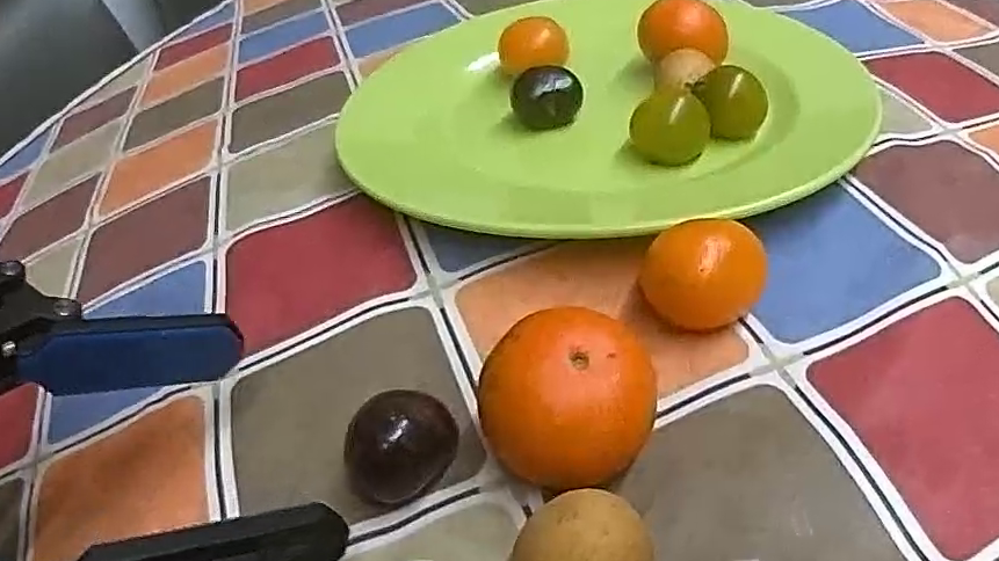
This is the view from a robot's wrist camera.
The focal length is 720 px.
Q: If you stood facing the lens, would the tan round fruit @ <583, 560> be on your right compared to the dark plum @ <403, 446>?
A: no
Q: To close the gap between the dark plum @ <403, 446> and the tan round fruit @ <583, 560> by moving only the tan round fruit @ <583, 560>, which way should the arm slide it in the image, right or left?
A: left
Q: In top-left-origin pixel coordinates, would checking whether the y of the dark plum @ <403, 446> is below the y of the tan round fruit @ <583, 560> numerically return true?
A: yes
